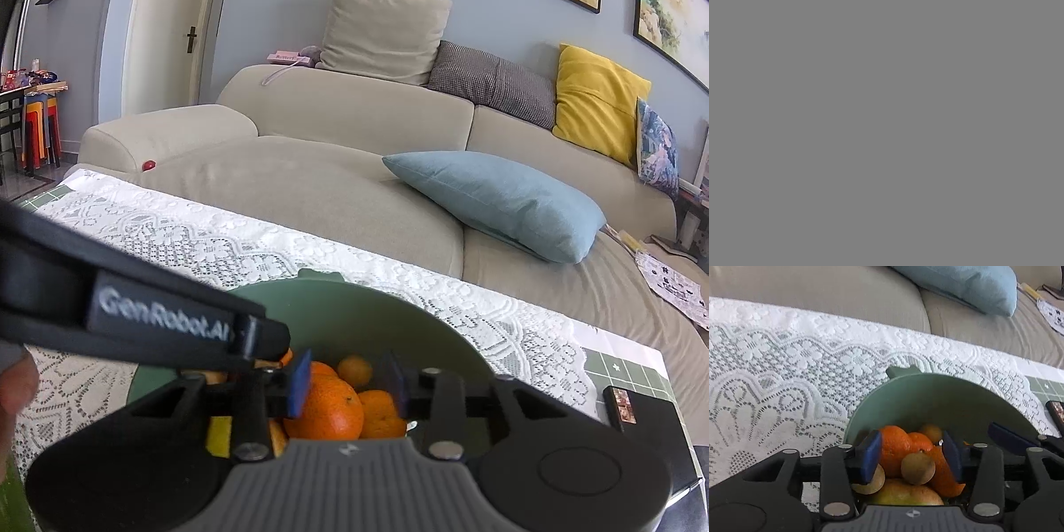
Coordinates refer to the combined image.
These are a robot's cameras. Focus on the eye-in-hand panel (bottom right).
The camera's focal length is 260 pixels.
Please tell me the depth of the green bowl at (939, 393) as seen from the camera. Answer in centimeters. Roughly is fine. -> Close to 25 centimeters.
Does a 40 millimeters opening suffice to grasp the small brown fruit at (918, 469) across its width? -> Yes
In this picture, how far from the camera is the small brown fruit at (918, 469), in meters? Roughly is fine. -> Approximately 0.17 meters.
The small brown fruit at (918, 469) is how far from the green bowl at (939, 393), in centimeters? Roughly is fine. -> Close to 9 centimeters.
